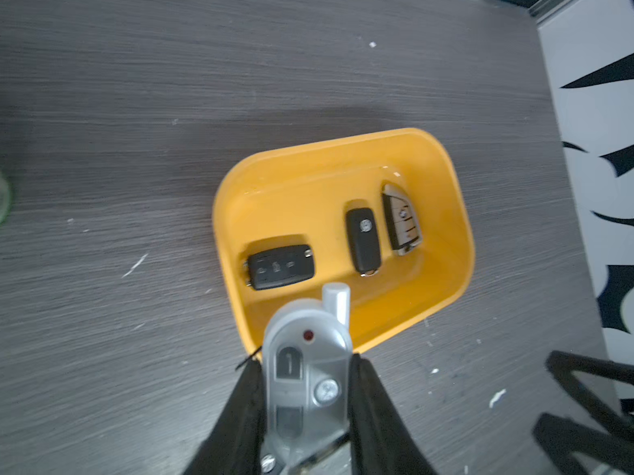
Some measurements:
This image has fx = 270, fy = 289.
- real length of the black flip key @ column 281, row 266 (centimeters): 6.1
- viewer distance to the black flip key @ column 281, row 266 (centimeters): 24.6
